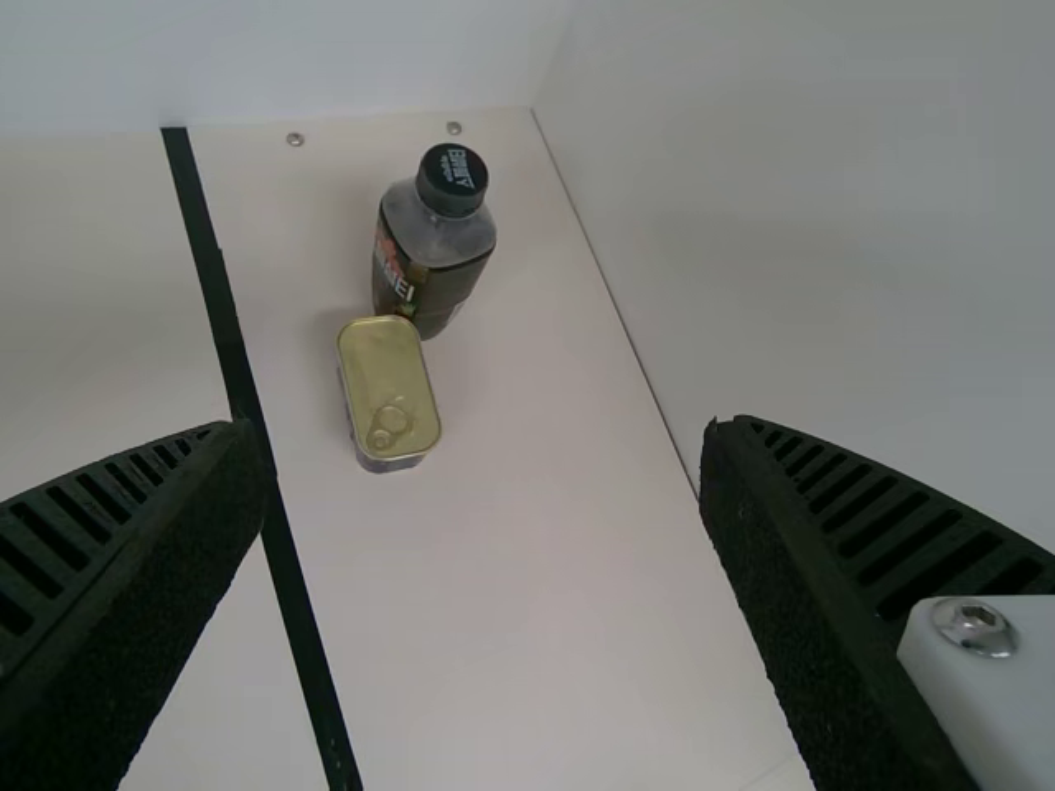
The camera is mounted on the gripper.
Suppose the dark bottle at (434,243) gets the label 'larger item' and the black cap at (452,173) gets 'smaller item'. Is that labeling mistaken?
no
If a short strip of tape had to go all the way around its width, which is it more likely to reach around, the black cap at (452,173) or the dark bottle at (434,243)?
the black cap
